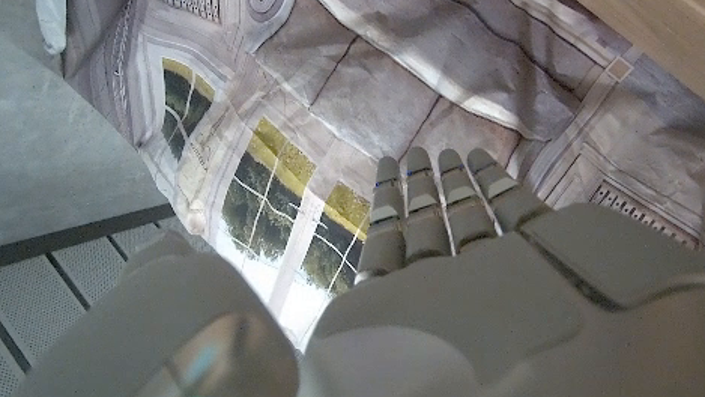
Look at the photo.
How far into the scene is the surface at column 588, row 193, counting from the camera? About 0.46 meters.
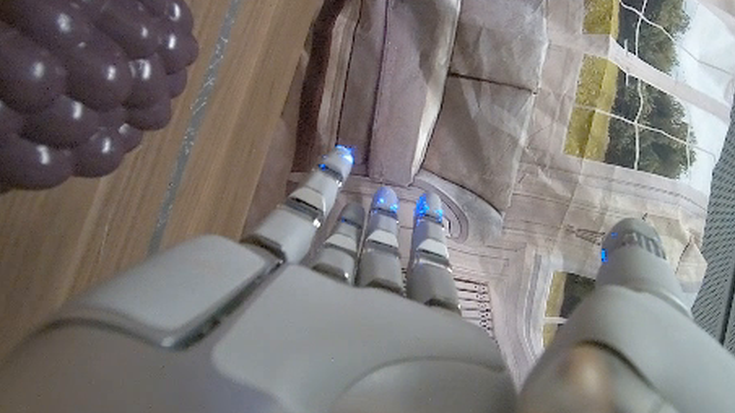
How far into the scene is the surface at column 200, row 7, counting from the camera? About 0.28 meters.
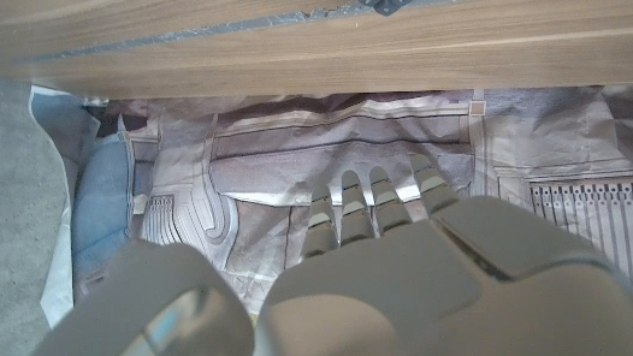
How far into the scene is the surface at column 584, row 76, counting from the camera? About 0.36 meters.
